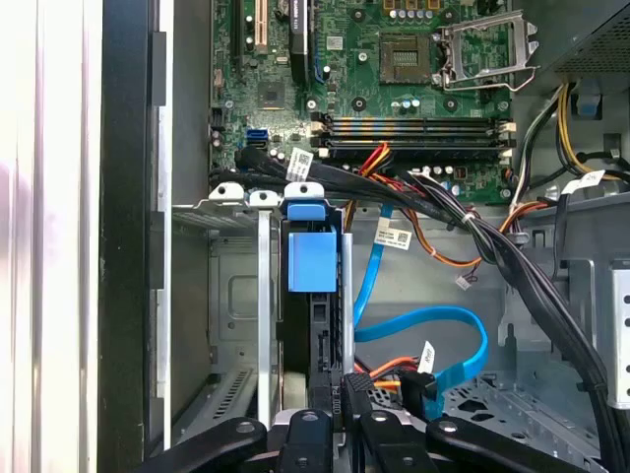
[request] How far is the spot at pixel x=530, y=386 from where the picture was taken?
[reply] 29.7 centimetres.
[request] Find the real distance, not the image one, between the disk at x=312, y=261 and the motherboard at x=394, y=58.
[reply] 22.5 centimetres.
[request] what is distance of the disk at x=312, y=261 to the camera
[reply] 17.1 centimetres.
